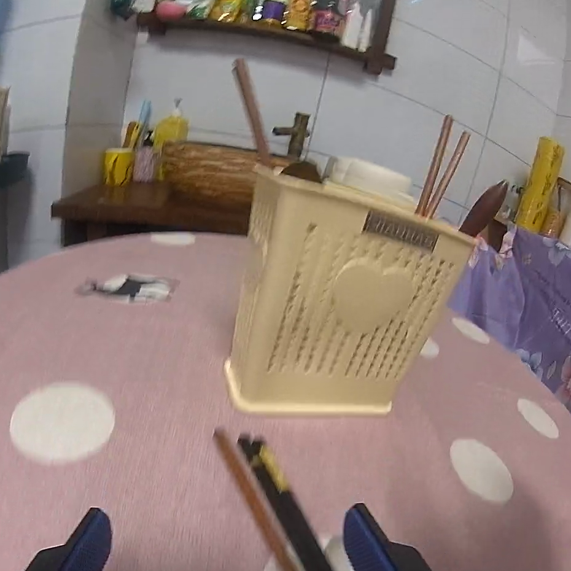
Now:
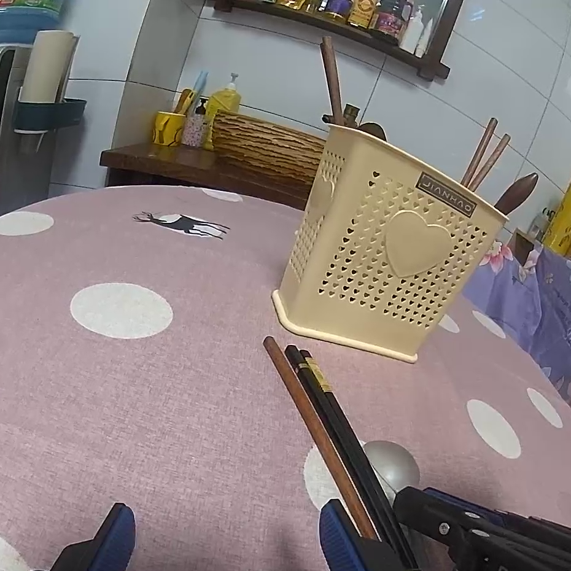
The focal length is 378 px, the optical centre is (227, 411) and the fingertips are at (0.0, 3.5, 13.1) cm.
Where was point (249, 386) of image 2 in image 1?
[197, 498]
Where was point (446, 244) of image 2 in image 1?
[407, 287]
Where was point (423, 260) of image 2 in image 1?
[383, 310]
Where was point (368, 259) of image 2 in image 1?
[318, 322]
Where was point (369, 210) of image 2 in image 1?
[310, 269]
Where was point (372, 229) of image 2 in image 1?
[318, 289]
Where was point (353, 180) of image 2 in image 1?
[286, 240]
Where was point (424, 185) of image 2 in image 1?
[373, 226]
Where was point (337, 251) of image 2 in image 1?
[281, 321]
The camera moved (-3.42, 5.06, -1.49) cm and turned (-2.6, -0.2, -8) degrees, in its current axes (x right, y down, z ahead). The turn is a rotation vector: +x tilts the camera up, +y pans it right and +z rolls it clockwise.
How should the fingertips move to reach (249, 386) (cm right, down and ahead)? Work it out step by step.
In image 1: (197, 498)
Lens distortion: small
Corrected for the turn = (197, 498) rotated by (2.6, 0.2, 8) degrees = (188, 475)
Shift in y = 475 - 386 = 89 px
Pixels from centre = 475 - 411 = 64 px
Depth = (focal length · move down - pixels from centre · move ahead) / shift = (378 · 5.06 - 64 · (-1.49)) / 89 = (1912.68 - (-95.36)) / 89 = 2008.04 / 89 = 22.6 cm
Right of the camera = (x - centre x) · depth / focal length = (249 - 227) · 22.6 / 378 = 1.3 cm
Down from the camera = (y - centre y) · depth / focal length = (386 - 411) · 22.6 / 378 = -1.5 cm
From the fingertips = (right, down, depth) - fingertips = (1.3, -1.5, 22.6) - (0.0, 3.5, 13.1) = (1.3, -5.0, 9.5) cm
Would closing now pinch that exact spot? no
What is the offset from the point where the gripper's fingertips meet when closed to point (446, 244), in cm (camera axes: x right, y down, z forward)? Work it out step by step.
In image 1: (407, 287)
Lens distortion: too large to triangulate
Estimated depth ≈ 21.8 cm
Right of the camera ≈ 15.7 cm
Down from the camera ≈ -12.0 cm
From the fingertips = (right, down, depth) - fingertips = (15.7, -12.0, 21.8) - (0.0, 3.5, 13.1) = (15.7, -15.5, 8.7) cm
Would closing now pinch that exact spot? no
